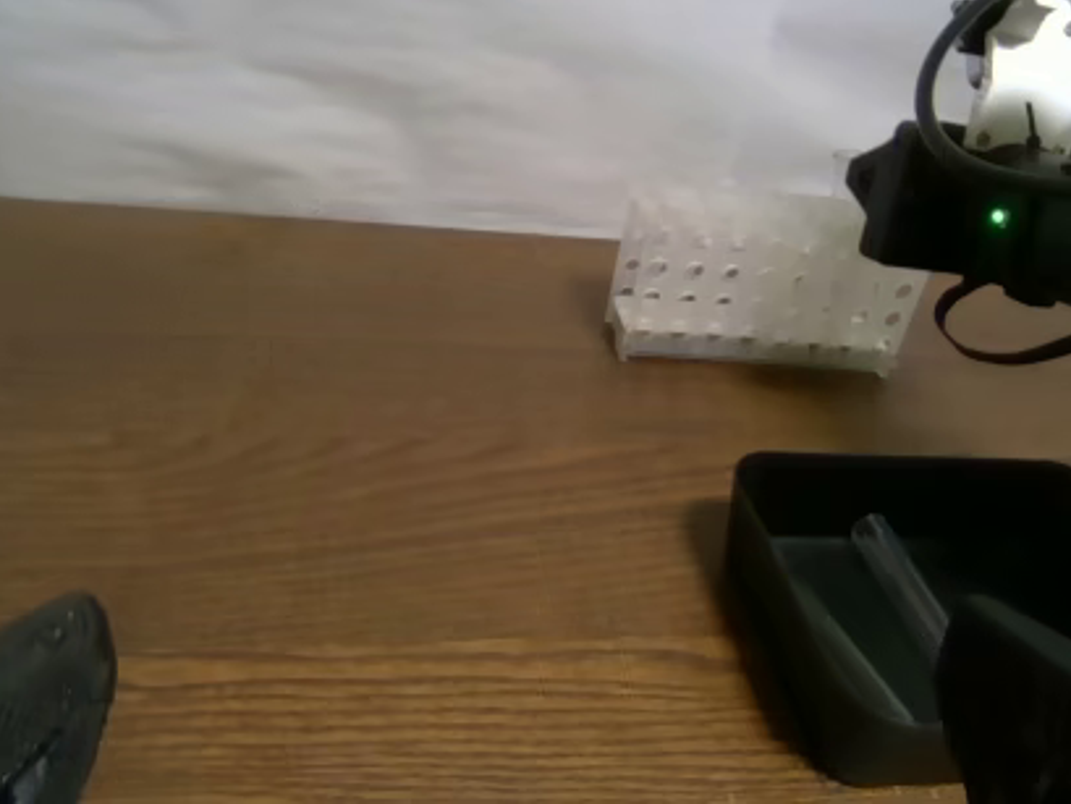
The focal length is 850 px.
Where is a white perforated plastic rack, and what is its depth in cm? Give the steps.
Location: (750, 284)
Edge pixels: (616, 269), (919, 288)
Span in pixels = √((919 − 616)² + (288 − 269)²) = 304 px
True span ≈ 18.2 cm
Distance from the camera = focal length × true span ÷ span in pixels = 850 × 18.2 ÷ 304 = 50.9 cm
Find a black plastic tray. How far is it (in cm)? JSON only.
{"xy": [1022, 532], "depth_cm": 39.7}
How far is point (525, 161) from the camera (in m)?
0.626
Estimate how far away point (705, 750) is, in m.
0.291
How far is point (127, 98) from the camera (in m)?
0.569
